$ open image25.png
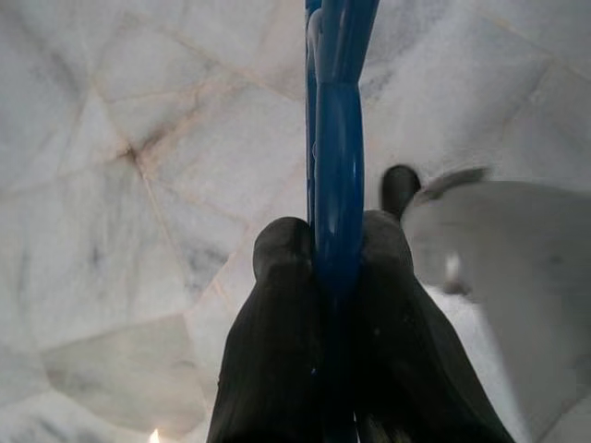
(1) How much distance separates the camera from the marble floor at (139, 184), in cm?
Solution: 67.4cm.
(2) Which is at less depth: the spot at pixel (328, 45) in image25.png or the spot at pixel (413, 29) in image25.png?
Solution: The spot at pixel (328, 45) in image25.png.
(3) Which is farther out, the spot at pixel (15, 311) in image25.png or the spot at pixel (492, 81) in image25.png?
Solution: The spot at pixel (15, 311) in image25.png.
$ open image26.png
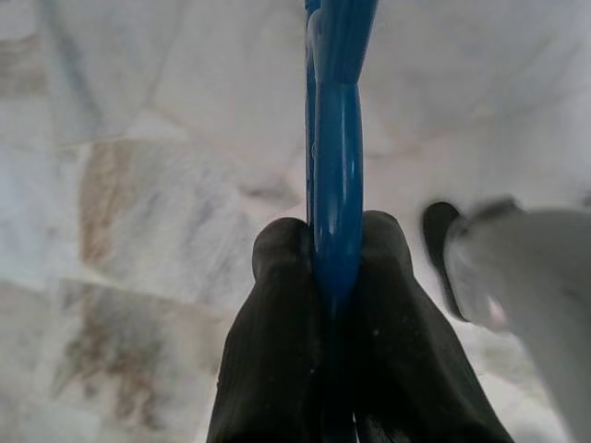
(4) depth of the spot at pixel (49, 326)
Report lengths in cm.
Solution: 86.5cm.
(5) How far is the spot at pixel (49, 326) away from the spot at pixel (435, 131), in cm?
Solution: 93.6cm.
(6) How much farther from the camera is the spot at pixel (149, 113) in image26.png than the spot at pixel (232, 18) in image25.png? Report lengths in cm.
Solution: 11.7cm.
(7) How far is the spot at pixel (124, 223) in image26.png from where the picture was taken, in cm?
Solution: 76.4cm.
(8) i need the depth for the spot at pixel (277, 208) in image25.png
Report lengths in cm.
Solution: 64.1cm.
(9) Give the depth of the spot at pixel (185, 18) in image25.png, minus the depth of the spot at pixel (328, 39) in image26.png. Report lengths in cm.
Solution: 54.7cm.
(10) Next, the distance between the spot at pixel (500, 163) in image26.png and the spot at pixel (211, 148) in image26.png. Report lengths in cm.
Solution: 49.2cm.
